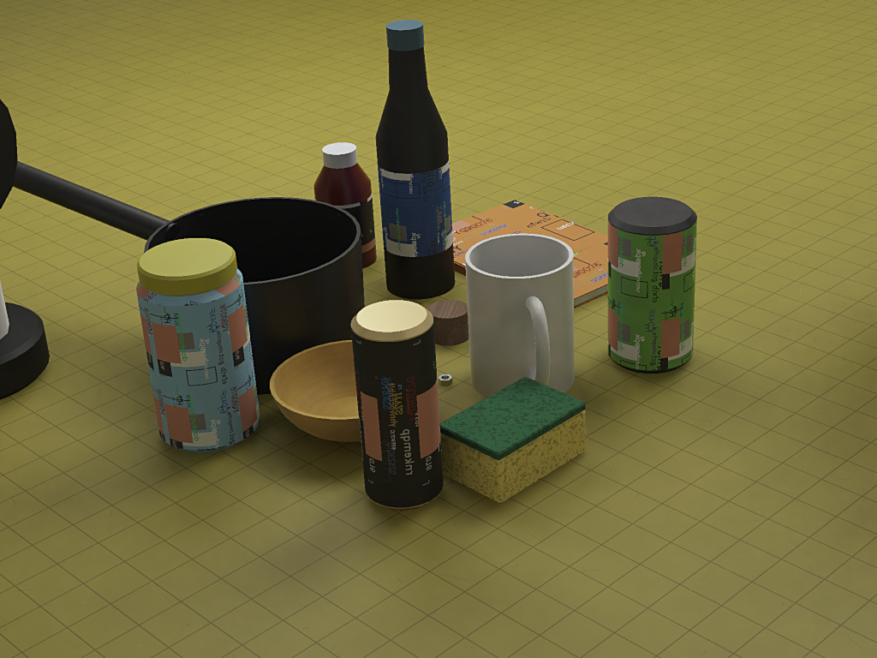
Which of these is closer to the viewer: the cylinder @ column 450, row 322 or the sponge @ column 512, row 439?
the sponge
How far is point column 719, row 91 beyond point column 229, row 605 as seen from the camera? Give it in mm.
812 millimeters
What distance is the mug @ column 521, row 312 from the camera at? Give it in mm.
1071 millimeters
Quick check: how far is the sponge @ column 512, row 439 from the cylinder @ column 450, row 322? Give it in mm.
218 millimeters
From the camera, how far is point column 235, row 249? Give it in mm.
1256 millimeters
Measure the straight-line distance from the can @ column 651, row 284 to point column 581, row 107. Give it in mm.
635 millimeters
